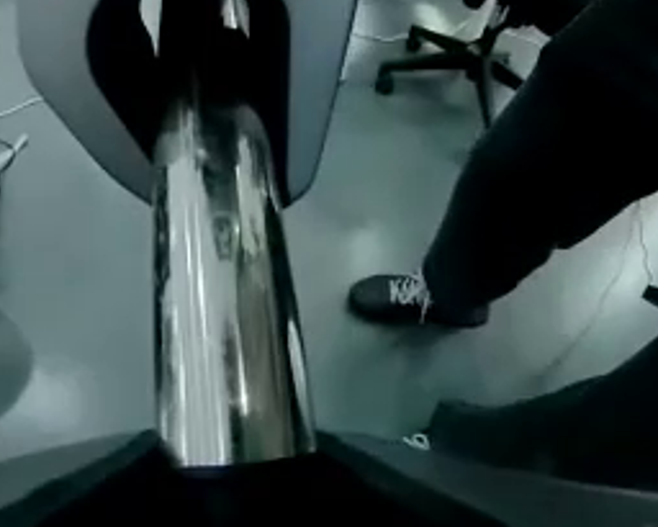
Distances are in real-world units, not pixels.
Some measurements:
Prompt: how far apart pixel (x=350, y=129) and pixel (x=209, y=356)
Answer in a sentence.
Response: Between pixel (x=350, y=129) and pixel (x=209, y=356), the distance is 43.0 inches.

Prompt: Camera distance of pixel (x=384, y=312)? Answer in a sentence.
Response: The distance between the lens and pixel (x=384, y=312) is 30.3 inches.

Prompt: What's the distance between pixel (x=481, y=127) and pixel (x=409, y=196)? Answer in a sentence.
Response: The 3D distance between pixel (x=481, y=127) and pixel (x=409, y=196) comes to 18.3 inches.

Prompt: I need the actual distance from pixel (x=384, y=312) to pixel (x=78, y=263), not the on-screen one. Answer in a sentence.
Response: distance from pixel (x=384, y=312) to pixel (x=78, y=263) is roughly 25.5 inches

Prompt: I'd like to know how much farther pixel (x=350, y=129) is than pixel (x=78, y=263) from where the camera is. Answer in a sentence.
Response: Pixel (x=350, y=129) sits deeper in the scene than pixel (x=78, y=263), by 15.1 inches.

